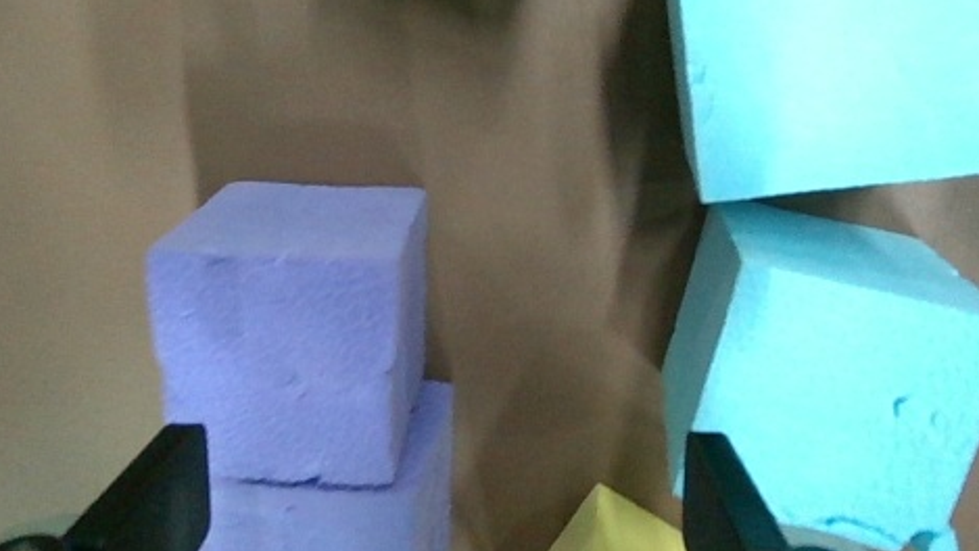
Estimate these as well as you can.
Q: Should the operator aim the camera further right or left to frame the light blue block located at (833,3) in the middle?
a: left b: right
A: b
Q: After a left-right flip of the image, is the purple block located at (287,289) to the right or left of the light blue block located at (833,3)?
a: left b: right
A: b
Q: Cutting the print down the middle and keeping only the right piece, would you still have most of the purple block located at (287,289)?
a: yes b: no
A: b
